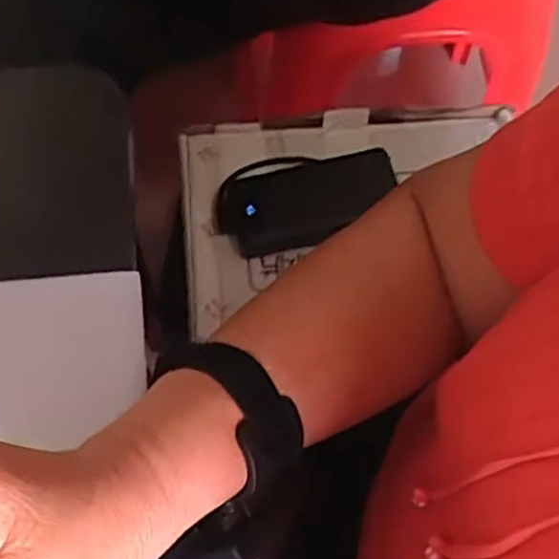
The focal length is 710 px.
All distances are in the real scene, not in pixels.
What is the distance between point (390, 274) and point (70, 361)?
0.154 m

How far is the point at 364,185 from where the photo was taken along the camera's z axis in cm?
69.6

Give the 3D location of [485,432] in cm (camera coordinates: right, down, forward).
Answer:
(8.1, 6.0, 27.8)

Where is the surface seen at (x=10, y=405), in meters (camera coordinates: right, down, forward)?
(-0.121, 0.056, 0.309)

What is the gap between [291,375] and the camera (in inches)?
11.86

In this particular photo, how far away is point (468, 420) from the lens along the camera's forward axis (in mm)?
293

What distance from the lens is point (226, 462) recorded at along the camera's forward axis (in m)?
0.268

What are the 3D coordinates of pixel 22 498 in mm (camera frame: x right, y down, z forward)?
(-73, 62, 193)

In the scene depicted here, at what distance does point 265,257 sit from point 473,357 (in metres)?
0.381

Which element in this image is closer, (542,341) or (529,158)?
(542,341)

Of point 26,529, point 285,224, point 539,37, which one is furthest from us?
point 539,37

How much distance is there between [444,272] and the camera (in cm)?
35.8

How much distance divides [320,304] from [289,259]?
1.175ft

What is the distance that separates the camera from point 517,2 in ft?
2.767

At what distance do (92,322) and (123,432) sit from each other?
0.259 ft

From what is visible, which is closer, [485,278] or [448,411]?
[448,411]

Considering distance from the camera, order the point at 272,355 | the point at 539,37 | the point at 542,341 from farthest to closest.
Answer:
1. the point at 539,37
2. the point at 272,355
3. the point at 542,341

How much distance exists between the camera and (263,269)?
66.9 centimetres

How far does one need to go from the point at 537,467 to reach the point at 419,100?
1.244 metres

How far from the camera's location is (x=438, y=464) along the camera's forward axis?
1.045ft

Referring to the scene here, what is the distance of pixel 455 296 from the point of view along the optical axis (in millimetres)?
361

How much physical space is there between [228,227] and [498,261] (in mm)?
379

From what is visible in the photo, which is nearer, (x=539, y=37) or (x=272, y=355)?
(x=272, y=355)
